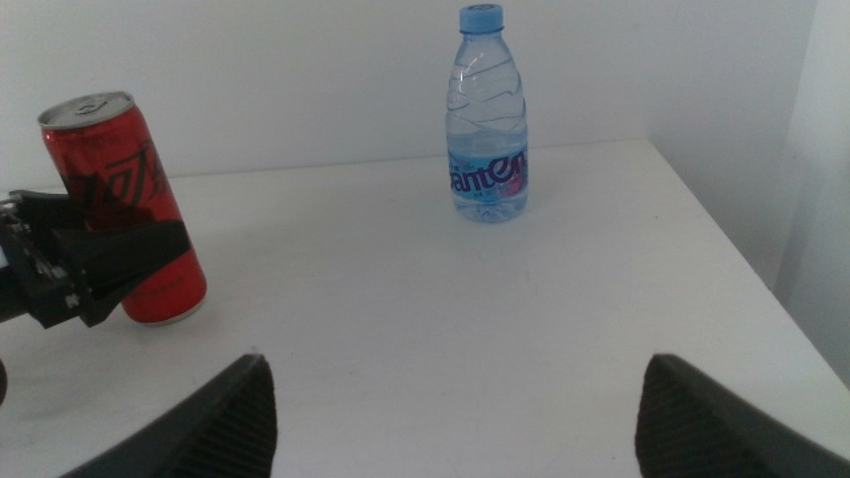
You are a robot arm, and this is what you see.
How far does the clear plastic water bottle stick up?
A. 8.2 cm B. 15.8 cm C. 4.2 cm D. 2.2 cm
B
